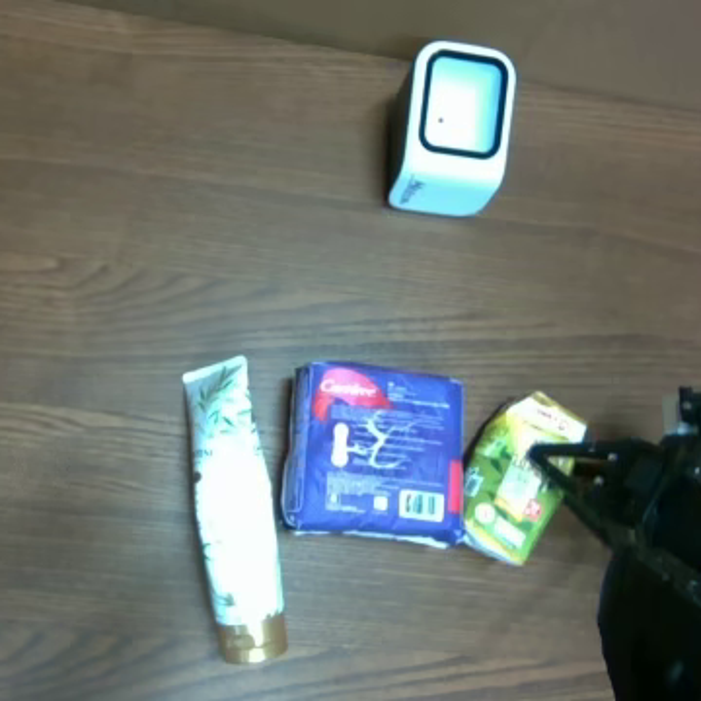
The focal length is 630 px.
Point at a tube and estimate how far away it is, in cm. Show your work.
Location: (232, 495)
Edge pixels: (219, 363), (250, 663)
Apparent size = sqrt((250 - 219)^2 + (663 - 363)^2) = 302 px
Real size ≈ 21.1 cm
Depth = focal length * real size / apparent size = 630 * 21.1 / 302 = 44.0 cm
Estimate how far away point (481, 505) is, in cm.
48.1
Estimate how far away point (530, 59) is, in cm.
60.6
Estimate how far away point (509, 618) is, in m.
0.50
